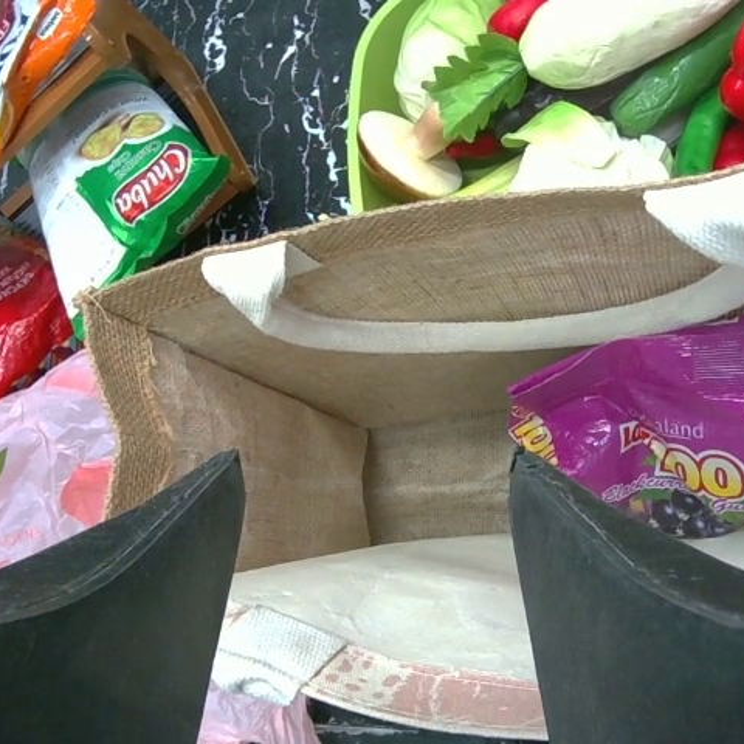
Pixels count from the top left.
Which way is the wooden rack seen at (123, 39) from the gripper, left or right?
left
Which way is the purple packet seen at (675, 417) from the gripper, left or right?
right
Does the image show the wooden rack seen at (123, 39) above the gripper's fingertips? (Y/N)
Y
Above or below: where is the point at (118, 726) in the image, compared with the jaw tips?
below
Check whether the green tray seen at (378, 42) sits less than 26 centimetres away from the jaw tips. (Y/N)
N
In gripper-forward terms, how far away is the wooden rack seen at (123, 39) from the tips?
around 0.406 metres
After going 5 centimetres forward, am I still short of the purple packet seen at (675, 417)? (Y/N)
Y
